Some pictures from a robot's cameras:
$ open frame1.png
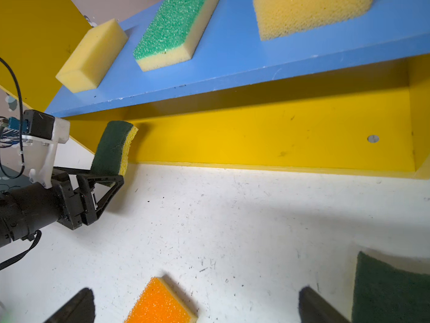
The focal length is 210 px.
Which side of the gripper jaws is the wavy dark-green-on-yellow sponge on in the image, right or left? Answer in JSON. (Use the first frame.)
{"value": "left"}
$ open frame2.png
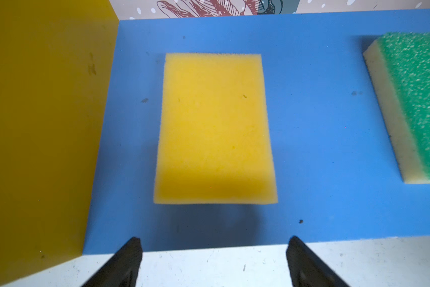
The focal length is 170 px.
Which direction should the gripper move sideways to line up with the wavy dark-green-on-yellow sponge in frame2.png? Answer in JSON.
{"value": "right"}
